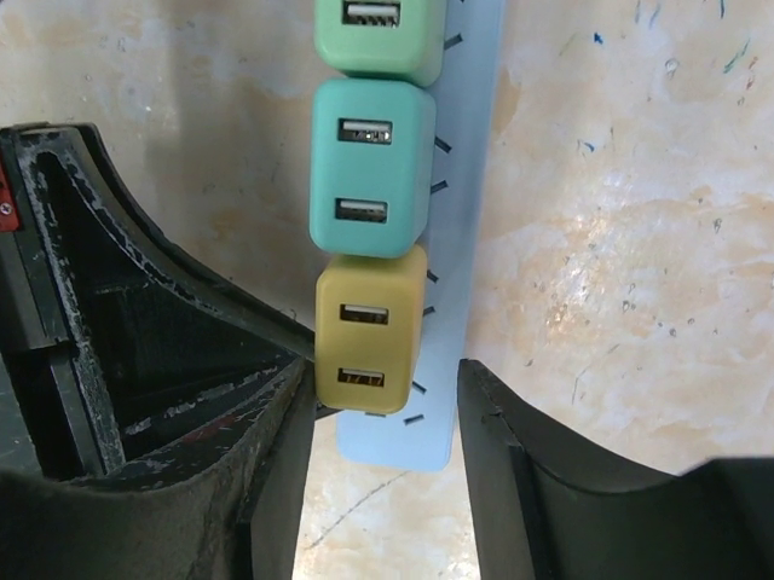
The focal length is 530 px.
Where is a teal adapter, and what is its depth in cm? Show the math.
Position in the image: (373, 115)
Opposite edges: (366, 257), (376, 79)
Size in the image = √((376 − 366)² + (257 − 79)²) = 178 px
True size ≈ 4.0 cm
Depth = focal length × true size / size in the image = 530 × 4.0 / 178 = 11.9 cm
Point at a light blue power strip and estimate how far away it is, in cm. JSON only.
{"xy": [405, 440], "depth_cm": 19.6}
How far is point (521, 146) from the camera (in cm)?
18.3
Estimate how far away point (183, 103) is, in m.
0.19
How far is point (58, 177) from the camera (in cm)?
11.4
